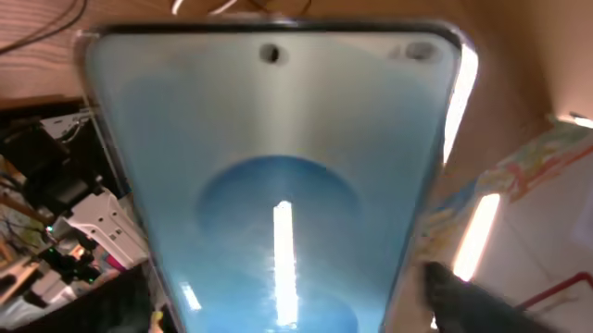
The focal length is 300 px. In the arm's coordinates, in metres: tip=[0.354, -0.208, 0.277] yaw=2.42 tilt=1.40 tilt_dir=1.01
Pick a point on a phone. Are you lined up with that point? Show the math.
Phone: at (277, 158)
Spot straight below the gripper: (291, 270)
Offset right in the picture ≈ 0.023 m (measured in the arm's xy plane; from this camera angle, the point appears left of the landing spot)
Offset up in the picture ≈ 0.012 m
Picture right, in the arm's axes = (cos(yaw), sin(yaw)) = (cos(2.42), sin(2.42)) = (-0.751, 0.661)
Picture up, in the arm's axes = (-sin(yaw), cos(yaw)) = (-0.661, -0.751)
Move = offset right × picture right + offset up × picture up = 0.023 × (-0.751, 0.661) + 0.012 × (-0.661, -0.751) = (-0.025, 0.006) m
Goal = tip + move = (0.354, -0.208) + (-0.025, 0.006) = (0.329, -0.202) m
Distance to move = √((-0.025)² + 0.006²) = 0.026 m
Lined up (within 0.02 m)? 0.026 ≥ 0.02, so no
